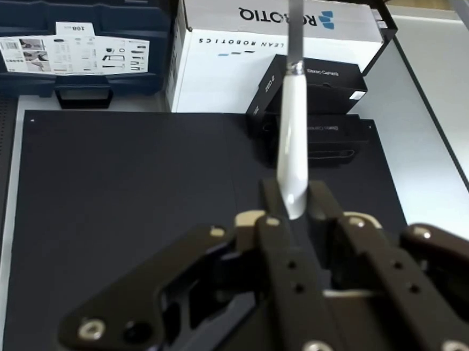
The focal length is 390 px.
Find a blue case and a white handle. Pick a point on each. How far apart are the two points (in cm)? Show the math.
Blue case: at (15, 1), depth ~ 69.0 cm
White handle: at (292, 165), depth ~ 16.0 cm
Difference in the image plane ~ 48.4 cm
Depth difference = 69.0 - 16.0 = 53.0 cm
Total distance = sqrt(difference in the image plane**2 + depth difference**2) = sqrt(48.4**2 + 53.0**2) = 71.8 cm
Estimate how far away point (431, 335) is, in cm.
7.3
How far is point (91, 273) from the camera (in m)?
0.739
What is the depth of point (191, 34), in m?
0.724
